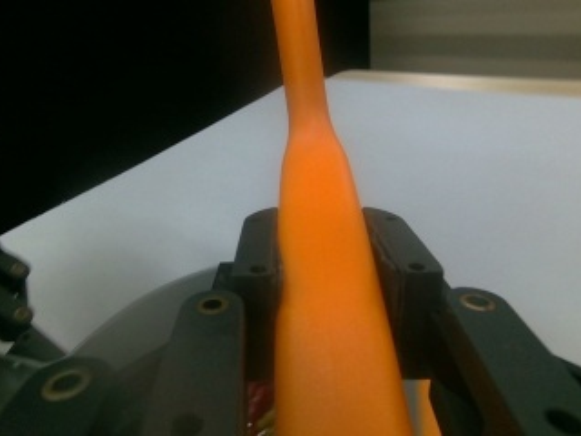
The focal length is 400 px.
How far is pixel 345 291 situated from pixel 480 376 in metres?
0.03

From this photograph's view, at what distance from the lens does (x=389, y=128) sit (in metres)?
0.36

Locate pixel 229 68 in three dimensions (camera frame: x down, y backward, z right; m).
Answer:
(-0.314, -0.822, -0.128)

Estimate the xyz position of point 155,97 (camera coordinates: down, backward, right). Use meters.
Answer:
(-0.225, -0.730, -0.252)

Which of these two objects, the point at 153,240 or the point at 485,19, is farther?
the point at 485,19

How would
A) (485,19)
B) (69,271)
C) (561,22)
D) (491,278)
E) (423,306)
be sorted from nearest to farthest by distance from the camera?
(423,306)
(491,278)
(69,271)
(561,22)
(485,19)

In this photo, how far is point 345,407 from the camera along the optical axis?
0.210 feet

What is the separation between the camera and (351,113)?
0.40 m

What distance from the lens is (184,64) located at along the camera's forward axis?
0.75m

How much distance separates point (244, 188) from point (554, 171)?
21.8 centimetres

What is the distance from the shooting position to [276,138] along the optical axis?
0.38m

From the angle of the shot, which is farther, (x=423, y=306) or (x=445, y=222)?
(x=445, y=222)

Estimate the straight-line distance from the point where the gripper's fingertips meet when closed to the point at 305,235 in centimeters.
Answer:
2.0

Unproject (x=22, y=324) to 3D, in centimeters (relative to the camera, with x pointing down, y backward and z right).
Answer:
(4.6, -16.6, -11.5)

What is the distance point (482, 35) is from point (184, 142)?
126.3cm

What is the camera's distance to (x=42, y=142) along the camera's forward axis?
62.2 centimetres

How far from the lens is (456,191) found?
260 millimetres

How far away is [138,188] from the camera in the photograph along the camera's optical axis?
35.5 cm

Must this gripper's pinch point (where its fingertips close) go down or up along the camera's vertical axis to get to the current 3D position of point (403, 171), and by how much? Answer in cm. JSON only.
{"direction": "up", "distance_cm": 4.0}

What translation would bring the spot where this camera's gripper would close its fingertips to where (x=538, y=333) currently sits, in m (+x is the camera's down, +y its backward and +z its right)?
(0.042, -0.054, 0.097)

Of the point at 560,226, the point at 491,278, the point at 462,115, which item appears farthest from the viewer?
the point at 462,115

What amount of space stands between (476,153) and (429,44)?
132.2 cm

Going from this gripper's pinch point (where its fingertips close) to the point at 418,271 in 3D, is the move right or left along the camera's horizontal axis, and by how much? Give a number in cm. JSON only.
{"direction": "right", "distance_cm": 1.7}

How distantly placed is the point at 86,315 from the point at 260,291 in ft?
0.64

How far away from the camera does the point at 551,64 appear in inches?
47.83

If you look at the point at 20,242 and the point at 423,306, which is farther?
the point at 20,242

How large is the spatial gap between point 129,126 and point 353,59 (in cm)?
74.9
